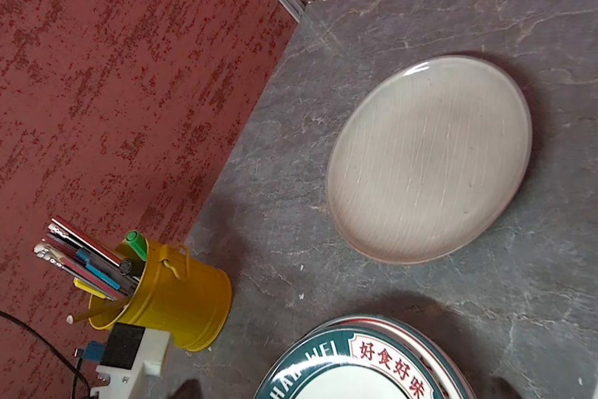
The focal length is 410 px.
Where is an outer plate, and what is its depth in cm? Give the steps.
Position in the image: (431, 155)
Endpoints: (348, 241), (510, 78)
Size in the image = √((510 − 348)² + (241 − 78)²) = 230 px
Physical size ≈ 20.0 cm
Depth = focal length × physical size ÷ size in the image = 410 × 20.0 ÷ 230 = 35.7 cm
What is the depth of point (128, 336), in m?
0.323
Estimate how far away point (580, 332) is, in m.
0.271
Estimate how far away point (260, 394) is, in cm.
34.8
